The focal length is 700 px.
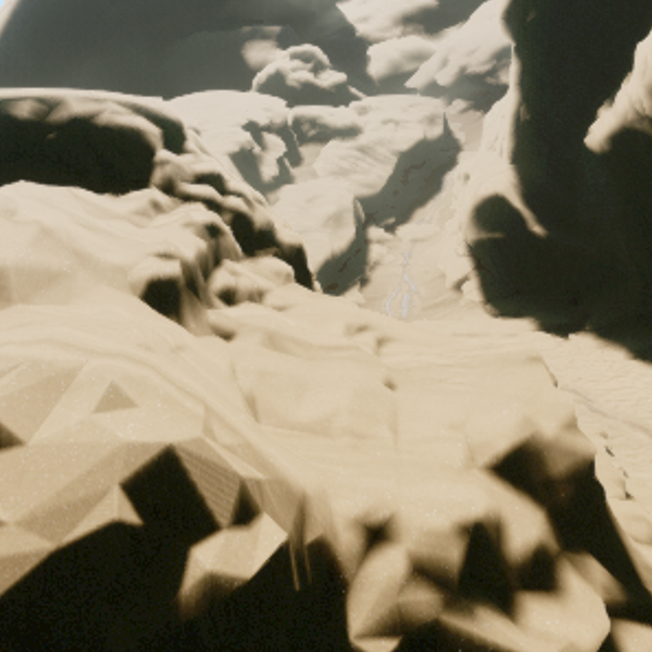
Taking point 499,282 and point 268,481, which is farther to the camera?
point 499,282

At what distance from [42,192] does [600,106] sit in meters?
24.9

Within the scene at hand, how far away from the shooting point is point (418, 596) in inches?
244

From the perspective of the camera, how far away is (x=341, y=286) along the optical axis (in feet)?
131

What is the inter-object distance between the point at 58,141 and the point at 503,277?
28803 mm

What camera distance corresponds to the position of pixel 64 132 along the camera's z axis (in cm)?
1002

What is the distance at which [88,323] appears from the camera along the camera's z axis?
232 inches

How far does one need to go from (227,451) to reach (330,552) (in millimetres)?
1384

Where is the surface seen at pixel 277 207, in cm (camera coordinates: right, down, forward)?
(-306, -744, 4266)

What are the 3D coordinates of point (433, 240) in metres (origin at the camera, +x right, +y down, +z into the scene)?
(6.47, -5.66, 44.98)

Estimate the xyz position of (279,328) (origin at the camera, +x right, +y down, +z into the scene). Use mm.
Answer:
(-607, -32, 8836)

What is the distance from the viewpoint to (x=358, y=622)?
19.3 ft

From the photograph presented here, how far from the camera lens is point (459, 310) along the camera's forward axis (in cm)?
3652

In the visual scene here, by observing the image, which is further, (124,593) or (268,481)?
(268,481)

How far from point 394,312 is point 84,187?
2890 cm

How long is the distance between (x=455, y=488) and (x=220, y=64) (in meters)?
69.2

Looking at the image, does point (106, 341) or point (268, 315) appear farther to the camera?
point (268, 315)

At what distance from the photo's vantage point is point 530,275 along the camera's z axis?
34.3 meters

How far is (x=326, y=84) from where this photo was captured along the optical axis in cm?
6058

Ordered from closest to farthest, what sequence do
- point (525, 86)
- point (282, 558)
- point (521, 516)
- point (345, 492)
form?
point (282, 558), point (345, 492), point (521, 516), point (525, 86)

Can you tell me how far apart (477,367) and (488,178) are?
92.5 feet

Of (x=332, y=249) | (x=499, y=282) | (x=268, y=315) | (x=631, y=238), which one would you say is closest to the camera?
(x=268, y=315)

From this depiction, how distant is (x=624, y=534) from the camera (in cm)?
843
